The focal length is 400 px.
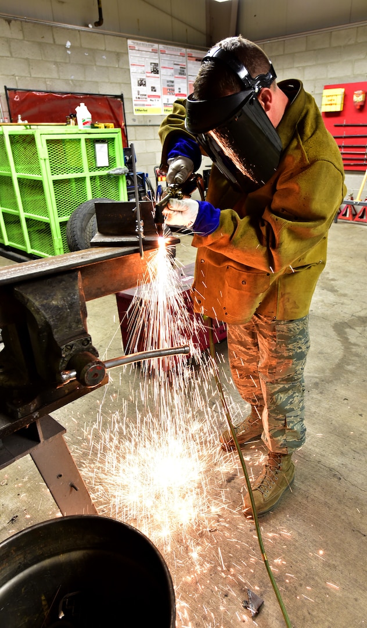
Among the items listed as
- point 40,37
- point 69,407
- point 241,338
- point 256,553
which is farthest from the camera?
point 40,37

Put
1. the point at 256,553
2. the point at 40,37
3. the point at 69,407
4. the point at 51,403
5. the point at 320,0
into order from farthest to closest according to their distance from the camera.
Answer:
the point at 320,0, the point at 40,37, the point at 69,407, the point at 256,553, the point at 51,403

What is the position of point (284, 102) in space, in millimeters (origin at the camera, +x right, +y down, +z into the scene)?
(373, -777, 1462)

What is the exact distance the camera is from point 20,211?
17.6 feet

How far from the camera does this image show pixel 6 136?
4.98 metres

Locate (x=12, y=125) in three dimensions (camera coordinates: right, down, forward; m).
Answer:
(-2.13, -2.34, 4.94)

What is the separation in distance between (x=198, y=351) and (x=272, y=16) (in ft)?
26.2

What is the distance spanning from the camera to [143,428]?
2.47 m

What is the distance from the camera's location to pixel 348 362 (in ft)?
10.2

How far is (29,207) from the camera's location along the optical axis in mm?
5324

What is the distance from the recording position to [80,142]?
4.80 m

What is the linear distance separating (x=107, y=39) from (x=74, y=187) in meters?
3.52

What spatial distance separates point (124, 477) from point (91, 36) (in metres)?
7.10

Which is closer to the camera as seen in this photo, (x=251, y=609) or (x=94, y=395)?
(x=251, y=609)

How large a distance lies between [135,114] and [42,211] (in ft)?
11.9

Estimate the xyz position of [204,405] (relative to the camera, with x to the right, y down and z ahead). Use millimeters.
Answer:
(144, 620, 2689)

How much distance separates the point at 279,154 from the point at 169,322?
1.75 meters

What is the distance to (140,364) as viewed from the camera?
122 inches

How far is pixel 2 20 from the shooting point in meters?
5.48

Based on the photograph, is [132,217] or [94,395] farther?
[94,395]

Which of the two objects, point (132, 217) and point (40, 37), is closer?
point (132, 217)

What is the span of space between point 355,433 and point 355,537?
28.4 inches

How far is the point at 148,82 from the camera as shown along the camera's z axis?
768cm
